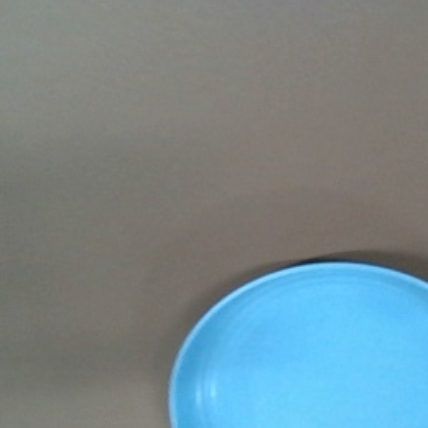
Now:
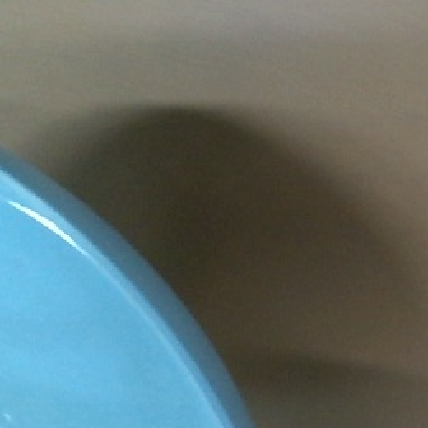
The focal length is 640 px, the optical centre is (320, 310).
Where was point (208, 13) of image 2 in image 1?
[308, 115]
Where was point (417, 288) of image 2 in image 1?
out of view
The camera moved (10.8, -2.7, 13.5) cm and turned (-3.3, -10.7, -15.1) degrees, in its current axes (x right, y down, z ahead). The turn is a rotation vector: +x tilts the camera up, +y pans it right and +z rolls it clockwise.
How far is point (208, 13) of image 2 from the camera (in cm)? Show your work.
In image 1: (308, 115)
Lens distortion: small
Without the rotation = (308, 115) rotated by (3.3, 10.7, 15.1) degrees = (487, 89)
Shift in x = 487 − 208 = 279 px
Pixels from centre = 487 − 320 = 167 px
Depth = (focal length × move right − pixels from centre × move ahead) / shift = (640 × 10.8 − 167 × 13.5) / 279 = (6912 − 2254.5) / 279 = 4657.5 / 279 = 16.7 cm
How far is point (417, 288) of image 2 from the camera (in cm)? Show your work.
In image 1: out of view, so can't triangulate
Depth ≈ 18.1 cm
